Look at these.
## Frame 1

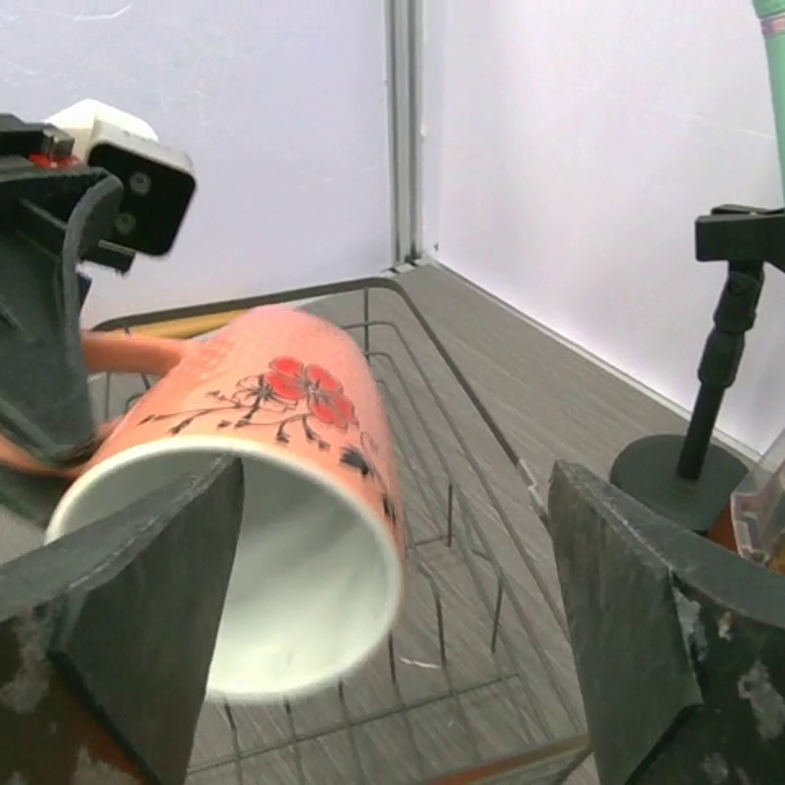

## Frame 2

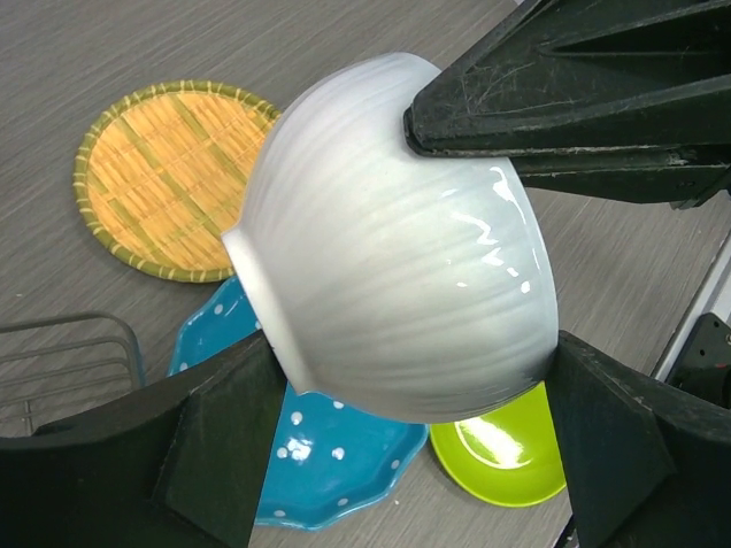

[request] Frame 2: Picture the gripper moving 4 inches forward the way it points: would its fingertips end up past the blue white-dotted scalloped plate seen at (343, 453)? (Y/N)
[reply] Y.
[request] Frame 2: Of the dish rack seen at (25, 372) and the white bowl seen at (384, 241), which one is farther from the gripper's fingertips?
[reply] dish rack
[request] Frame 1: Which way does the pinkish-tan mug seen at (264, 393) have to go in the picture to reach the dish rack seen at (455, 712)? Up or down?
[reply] down
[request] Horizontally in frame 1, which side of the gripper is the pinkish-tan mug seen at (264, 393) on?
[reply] left
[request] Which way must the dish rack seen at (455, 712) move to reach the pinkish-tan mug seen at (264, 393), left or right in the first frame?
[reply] left
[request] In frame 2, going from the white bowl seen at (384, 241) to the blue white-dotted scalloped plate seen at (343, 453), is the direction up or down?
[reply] down
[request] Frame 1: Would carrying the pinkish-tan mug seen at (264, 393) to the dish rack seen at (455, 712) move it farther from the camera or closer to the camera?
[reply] farther
